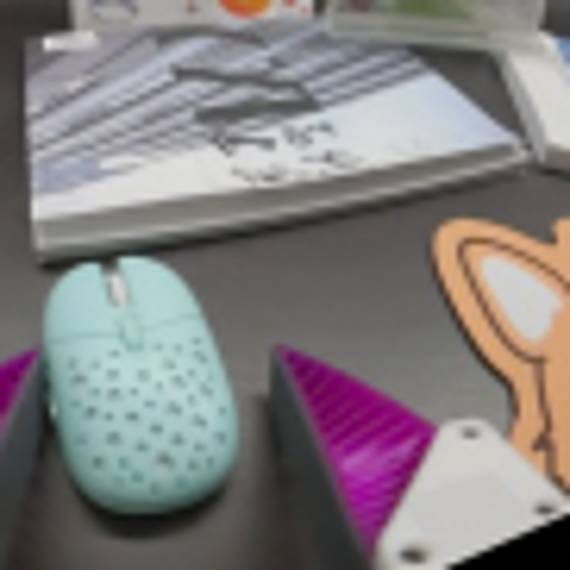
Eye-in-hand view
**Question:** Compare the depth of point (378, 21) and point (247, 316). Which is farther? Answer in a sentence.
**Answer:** Point (378, 21) is deeper.

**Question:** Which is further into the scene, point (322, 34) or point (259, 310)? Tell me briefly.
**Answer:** point (322, 34)

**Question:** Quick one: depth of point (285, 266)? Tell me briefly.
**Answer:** About 25.9 cm from the camera.

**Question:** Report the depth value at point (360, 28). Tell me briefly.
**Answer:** About 42.3 cm.

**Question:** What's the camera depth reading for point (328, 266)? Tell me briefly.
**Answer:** Approximately 26.3 cm.

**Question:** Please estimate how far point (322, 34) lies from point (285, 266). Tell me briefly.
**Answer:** 25.5 cm or so.

